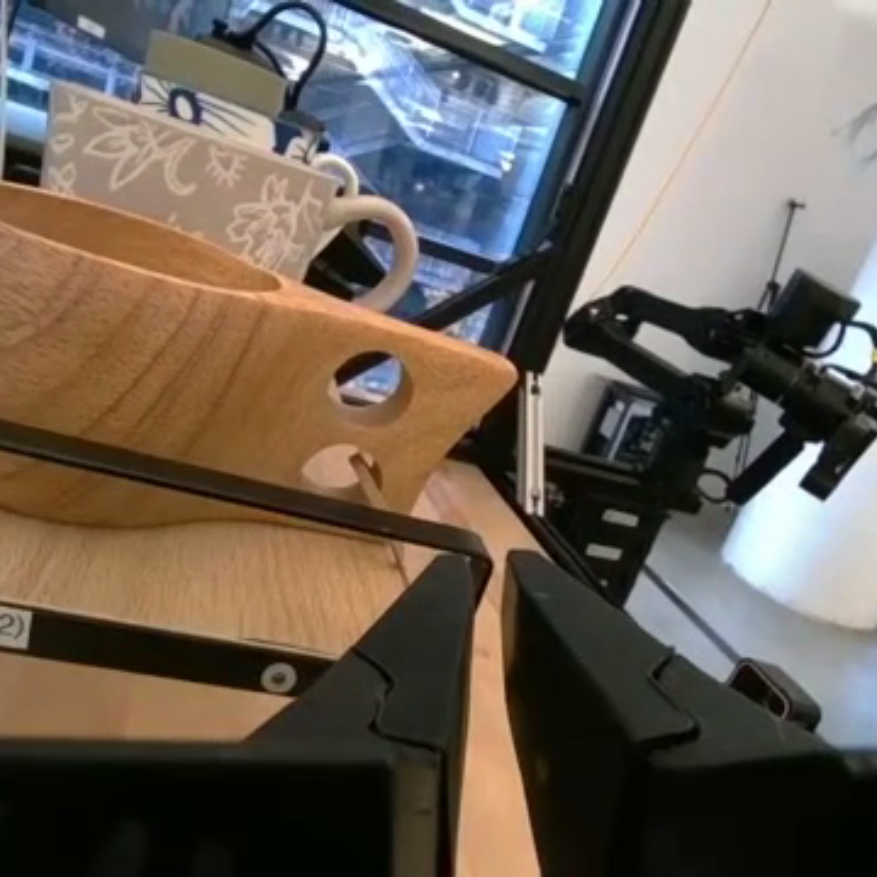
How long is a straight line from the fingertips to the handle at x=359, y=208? Approximately 22.5 centimeters.
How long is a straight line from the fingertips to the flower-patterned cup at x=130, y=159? Approximately 19.5 centimeters.
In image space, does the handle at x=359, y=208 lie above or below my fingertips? Above.
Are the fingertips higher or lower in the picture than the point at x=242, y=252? Lower.
